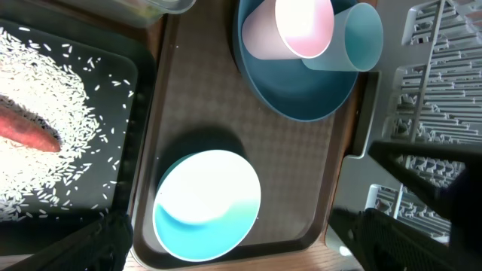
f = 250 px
Where's the pinkish cup relative to you, gripper frame, all three ways? Measure in cm.
5.0 cm right; 6.2 cm up; 21.8 cm forward

If the hand keeps moving straight where it points, how far until the fingertips are level with the orange carrot? Measure in cm.
10.1 cm

What lateral correction lines the TCP up with the blue plate @ (x=303, y=92)? Measure in cm.
8.7 cm right

